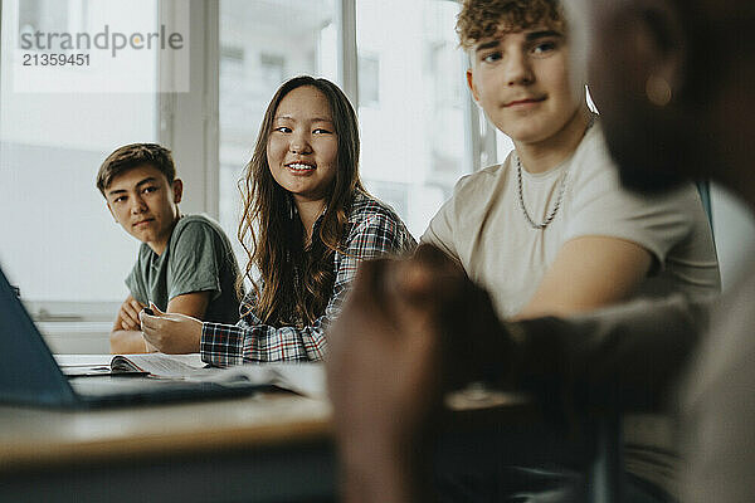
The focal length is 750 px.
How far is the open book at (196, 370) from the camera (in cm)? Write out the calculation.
Edge pixels: (58, 362), (325, 381)
Physical size ~ 29.2 cm
Size in the image = sqrt((325 - 58)**2 + (381 - 362)**2) = 268 px
Distance from the camera = focal length * physical size / size in the image = 750 * 29.2 / 268 = 81.7 cm
